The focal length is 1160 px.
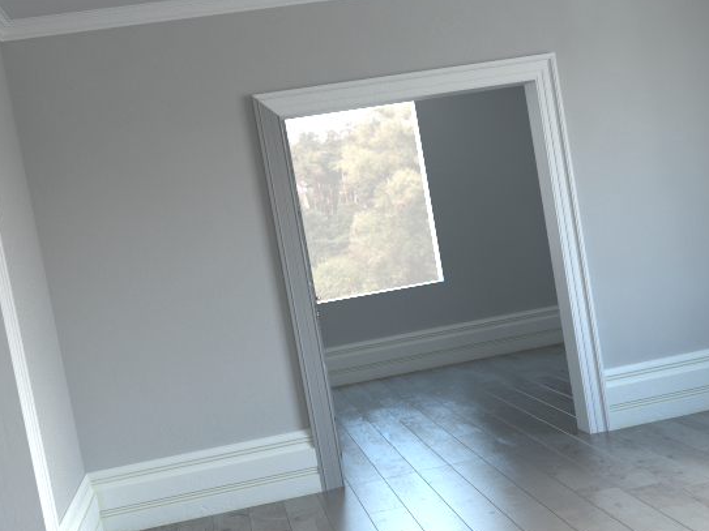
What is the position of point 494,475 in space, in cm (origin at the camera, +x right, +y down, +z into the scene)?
(74, 111, 605)

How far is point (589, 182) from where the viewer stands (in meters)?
6.62

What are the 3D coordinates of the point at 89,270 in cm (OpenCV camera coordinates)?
(-139, 3, 627)

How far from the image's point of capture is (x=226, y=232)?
6359mm

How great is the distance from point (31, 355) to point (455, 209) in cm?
589

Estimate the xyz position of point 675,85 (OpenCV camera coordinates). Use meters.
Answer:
(1.87, -1.05, 6.67)

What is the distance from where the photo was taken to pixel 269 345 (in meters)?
6.40

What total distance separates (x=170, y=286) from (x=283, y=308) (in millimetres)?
617

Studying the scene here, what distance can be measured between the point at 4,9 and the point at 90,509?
251 cm

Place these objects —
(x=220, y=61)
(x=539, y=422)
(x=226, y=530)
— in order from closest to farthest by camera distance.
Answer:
(x=226, y=530)
(x=220, y=61)
(x=539, y=422)

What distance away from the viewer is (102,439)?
20.6 feet

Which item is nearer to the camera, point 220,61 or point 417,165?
point 220,61

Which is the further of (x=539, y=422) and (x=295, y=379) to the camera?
(x=539, y=422)

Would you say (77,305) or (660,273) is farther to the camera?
(660,273)

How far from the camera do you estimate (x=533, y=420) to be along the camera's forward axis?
731 cm

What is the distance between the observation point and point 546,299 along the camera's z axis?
35.3 feet

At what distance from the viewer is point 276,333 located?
21.0 feet

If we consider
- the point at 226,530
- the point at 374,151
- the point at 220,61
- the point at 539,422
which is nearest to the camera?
the point at 226,530

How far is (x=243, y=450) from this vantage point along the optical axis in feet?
20.9

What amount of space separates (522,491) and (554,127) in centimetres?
214

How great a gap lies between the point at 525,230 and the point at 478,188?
59cm

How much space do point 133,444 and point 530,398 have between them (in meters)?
3.03

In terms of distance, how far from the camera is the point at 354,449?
7.43 meters
